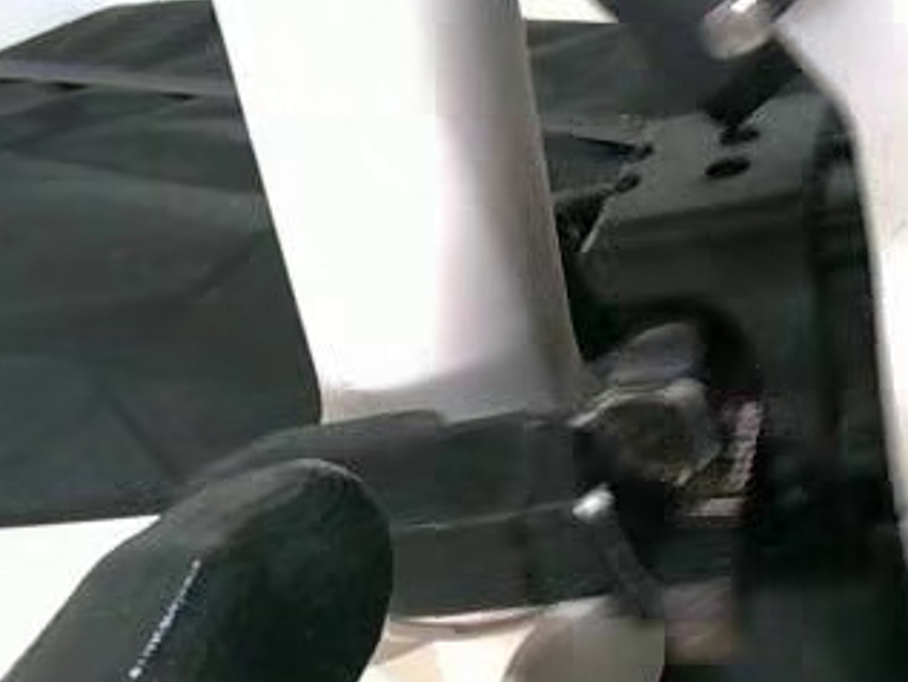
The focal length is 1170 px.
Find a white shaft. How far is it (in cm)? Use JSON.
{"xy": [373, 27], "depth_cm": 13.2}
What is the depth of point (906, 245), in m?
0.111
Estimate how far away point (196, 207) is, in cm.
37.5
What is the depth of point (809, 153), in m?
0.125
